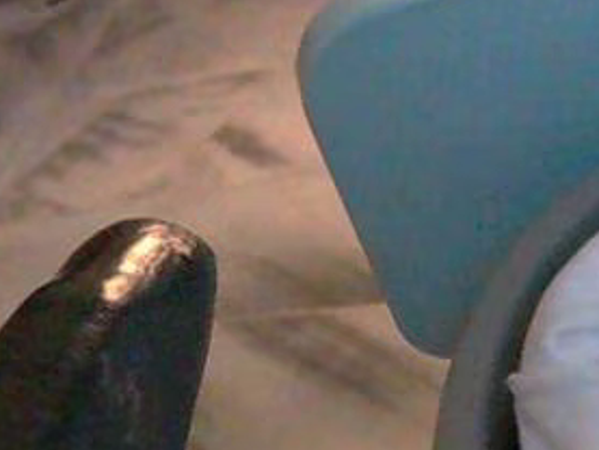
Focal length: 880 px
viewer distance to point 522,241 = 29.2 cm
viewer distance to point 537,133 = 34.6 cm
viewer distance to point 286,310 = 113.4 cm
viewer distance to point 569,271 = 25.0 cm
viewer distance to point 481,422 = 23.3 cm
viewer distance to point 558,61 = 33.3 cm
